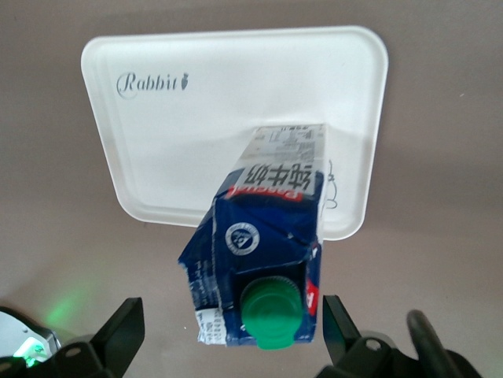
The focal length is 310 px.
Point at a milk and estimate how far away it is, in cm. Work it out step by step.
Pixel: (262, 259)
Edges: (196, 231), (317, 238)
Apparent size = sqrt((317 - 196)**2 + (238 - 231)**2) = 121 px
True size ~ 6.4 cm
Distance = focal length * true size / apparent size = 310 * 6.4 / 121 = 16.4 cm
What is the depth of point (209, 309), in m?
0.16
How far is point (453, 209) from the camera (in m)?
0.32
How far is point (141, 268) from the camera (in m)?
0.47
